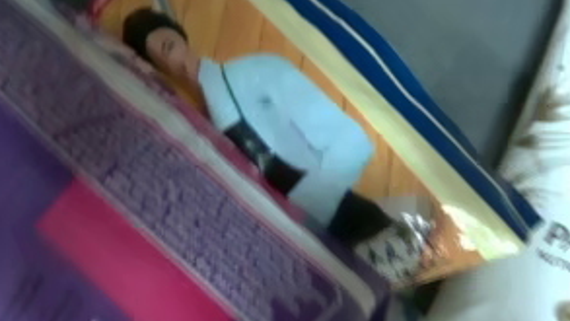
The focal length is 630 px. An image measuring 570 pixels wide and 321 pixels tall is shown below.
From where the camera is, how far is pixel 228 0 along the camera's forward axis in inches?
6.41

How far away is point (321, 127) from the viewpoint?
156 millimetres

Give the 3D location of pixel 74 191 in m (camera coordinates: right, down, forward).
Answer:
(-0.038, 0.006, 0.113)

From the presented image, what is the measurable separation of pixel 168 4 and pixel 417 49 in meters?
0.073

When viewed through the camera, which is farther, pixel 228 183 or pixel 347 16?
pixel 347 16

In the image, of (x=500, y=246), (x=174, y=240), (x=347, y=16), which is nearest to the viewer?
(x=174, y=240)

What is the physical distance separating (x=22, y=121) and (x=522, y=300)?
130 mm

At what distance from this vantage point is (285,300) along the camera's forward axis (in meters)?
0.111

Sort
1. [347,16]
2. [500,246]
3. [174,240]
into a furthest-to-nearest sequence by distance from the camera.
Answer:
[347,16]
[500,246]
[174,240]

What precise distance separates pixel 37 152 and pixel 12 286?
25 mm

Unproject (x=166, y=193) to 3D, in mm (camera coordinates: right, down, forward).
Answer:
(-22, 6, 118)

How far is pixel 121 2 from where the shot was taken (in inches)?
6.62

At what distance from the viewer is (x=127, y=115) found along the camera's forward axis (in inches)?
5.06

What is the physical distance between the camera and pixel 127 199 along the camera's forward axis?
11.4cm

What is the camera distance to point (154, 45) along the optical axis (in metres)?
0.164

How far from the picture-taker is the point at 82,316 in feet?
0.357

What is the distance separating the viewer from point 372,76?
0.162 metres

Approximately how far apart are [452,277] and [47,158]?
118mm

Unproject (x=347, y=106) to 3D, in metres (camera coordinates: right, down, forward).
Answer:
(0.015, -0.013, 0.156)

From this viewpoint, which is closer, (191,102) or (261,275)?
(261,275)

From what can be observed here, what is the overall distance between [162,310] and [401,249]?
0.224ft

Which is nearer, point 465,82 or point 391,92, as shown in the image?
point 391,92

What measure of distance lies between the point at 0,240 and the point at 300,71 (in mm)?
80
